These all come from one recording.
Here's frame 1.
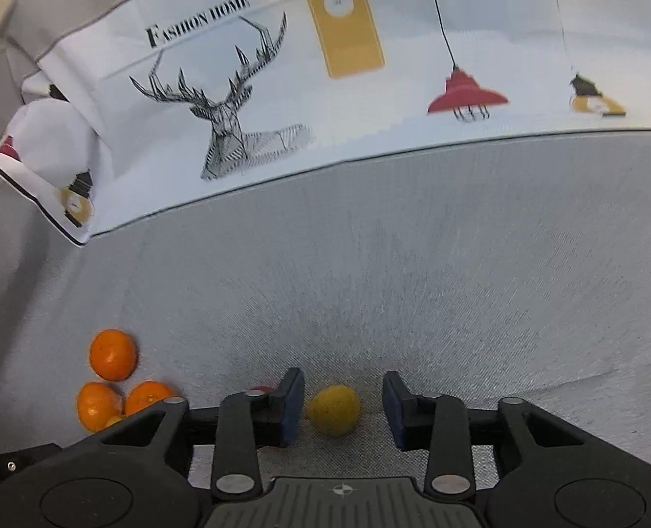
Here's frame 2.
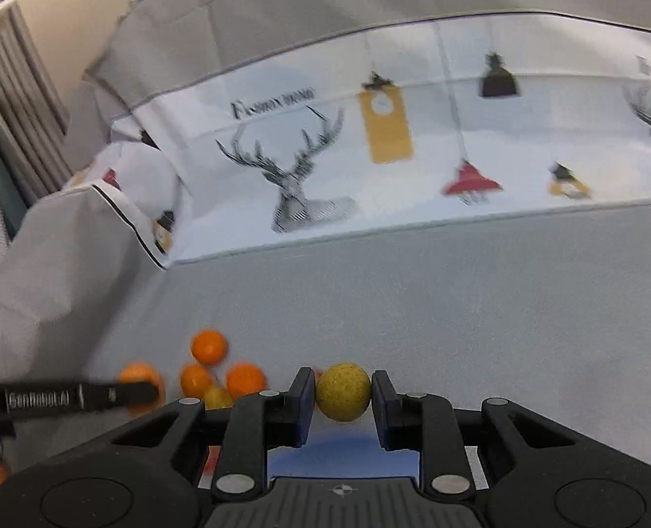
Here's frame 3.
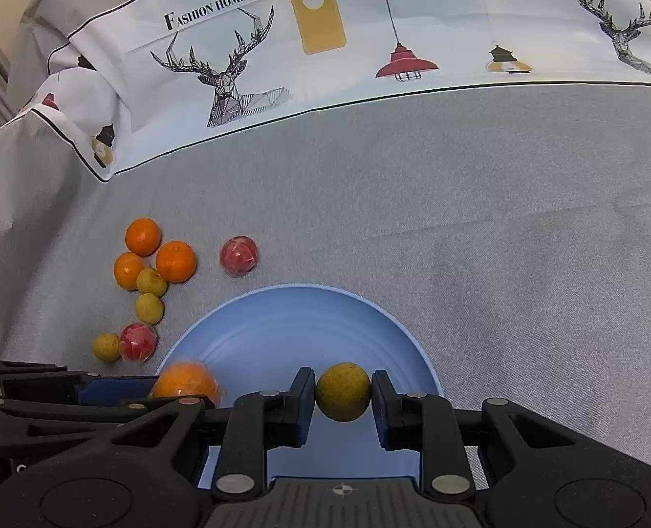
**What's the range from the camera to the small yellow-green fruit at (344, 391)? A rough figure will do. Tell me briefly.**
13 centimeters, roughly.

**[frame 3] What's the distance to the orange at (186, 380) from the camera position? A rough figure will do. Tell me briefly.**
The camera is 18 centimeters from the orange at (186, 380).

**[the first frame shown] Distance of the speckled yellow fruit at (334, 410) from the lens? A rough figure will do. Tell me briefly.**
I'd say 17 centimeters.

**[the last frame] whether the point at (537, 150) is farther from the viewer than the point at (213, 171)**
Nope

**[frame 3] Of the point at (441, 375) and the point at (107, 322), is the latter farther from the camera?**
Yep

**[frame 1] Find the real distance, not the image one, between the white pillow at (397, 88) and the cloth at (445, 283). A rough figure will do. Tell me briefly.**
It's about 23 centimeters.

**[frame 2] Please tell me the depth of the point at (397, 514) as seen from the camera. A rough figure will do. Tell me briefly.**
Close to 5 centimeters.

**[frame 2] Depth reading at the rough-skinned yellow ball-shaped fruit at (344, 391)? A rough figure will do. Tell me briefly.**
It's roughly 13 centimeters from the lens.

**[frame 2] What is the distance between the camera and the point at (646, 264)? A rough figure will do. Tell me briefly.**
28 centimeters, roughly.

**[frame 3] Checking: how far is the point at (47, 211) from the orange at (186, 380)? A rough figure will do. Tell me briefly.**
They're about 37 centimeters apart.

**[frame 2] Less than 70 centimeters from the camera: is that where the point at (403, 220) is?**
Yep

